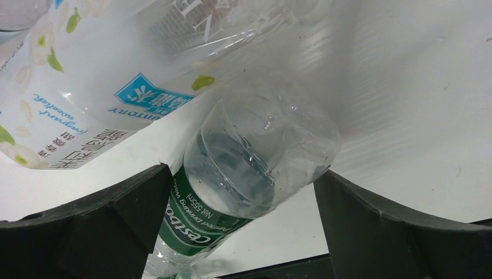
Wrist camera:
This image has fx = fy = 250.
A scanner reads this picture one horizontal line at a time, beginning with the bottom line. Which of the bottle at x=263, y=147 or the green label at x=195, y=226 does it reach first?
the green label
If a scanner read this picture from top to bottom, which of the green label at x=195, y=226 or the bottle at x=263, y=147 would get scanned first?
the bottle
